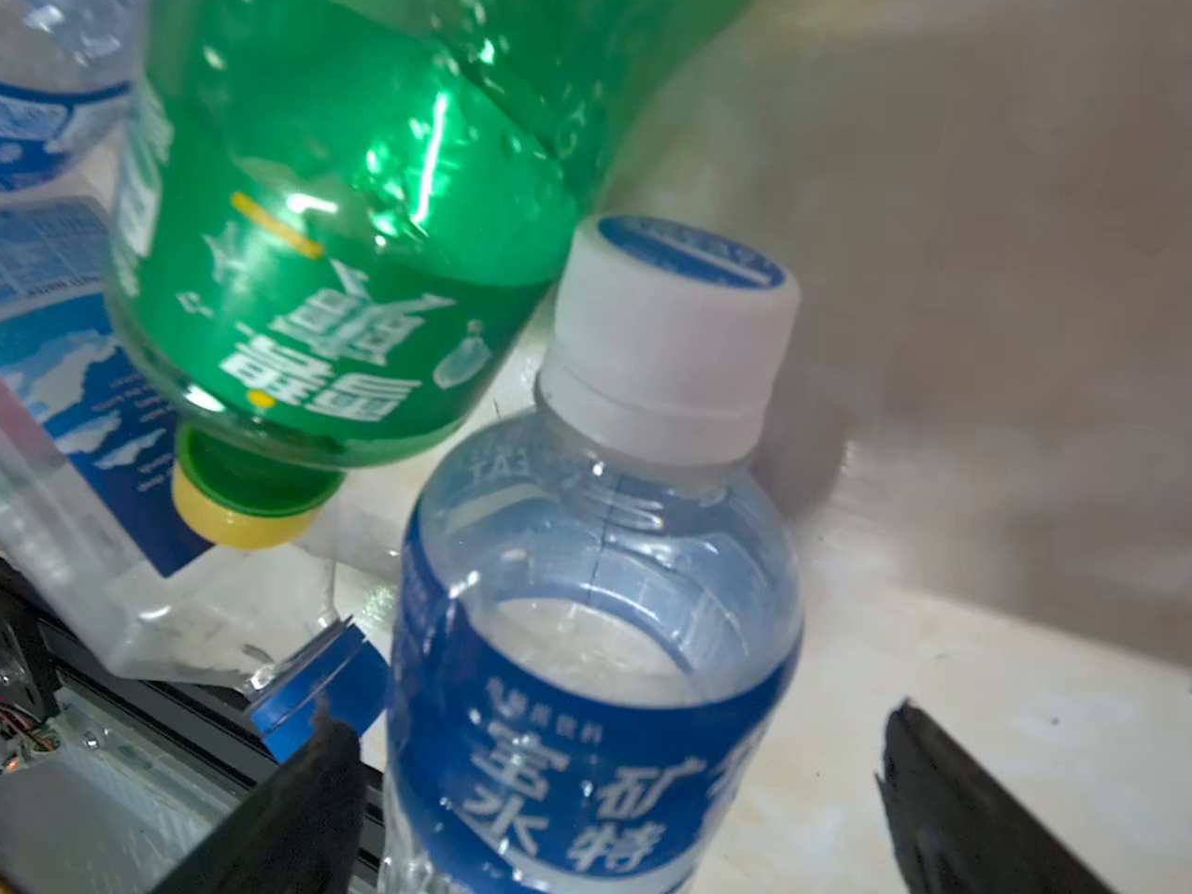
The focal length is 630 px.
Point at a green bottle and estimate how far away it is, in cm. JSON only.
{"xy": [418, 28], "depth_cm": 6.5}
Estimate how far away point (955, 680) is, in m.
0.119
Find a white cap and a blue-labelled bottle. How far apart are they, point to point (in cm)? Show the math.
White cap: at (674, 319), depth ~ 7.4 cm
Blue-labelled bottle: at (581, 651), depth ~ 7.6 cm
Gap across the image ~ 3.9 cm
Depth gap = 7.6 - 7.4 = 0.2 cm
Straight-line distance = sqrt(gap across the image**2 + depth gap**2) = sqrt(3.9**2 + 0.2**2) = 3.9 cm
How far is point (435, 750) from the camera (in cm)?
8.4
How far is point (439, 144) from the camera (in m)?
0.070
